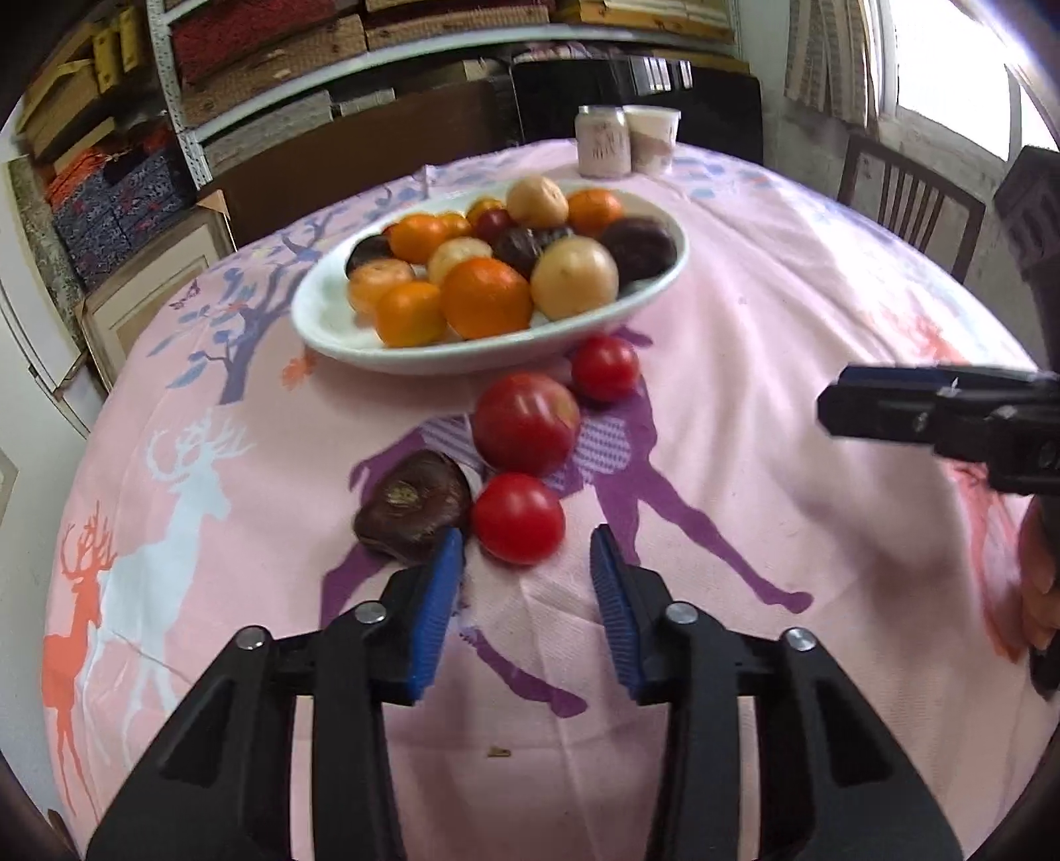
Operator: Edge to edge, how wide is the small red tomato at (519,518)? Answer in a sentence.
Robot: I'd put it at 3.1 centimeters.
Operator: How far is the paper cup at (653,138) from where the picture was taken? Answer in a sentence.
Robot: That's 37.2 centimeters.
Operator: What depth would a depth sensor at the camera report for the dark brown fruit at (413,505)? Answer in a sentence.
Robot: It's 13.6 centimeters away.
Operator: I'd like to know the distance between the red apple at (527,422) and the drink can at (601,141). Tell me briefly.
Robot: approx 41.4 centimeters
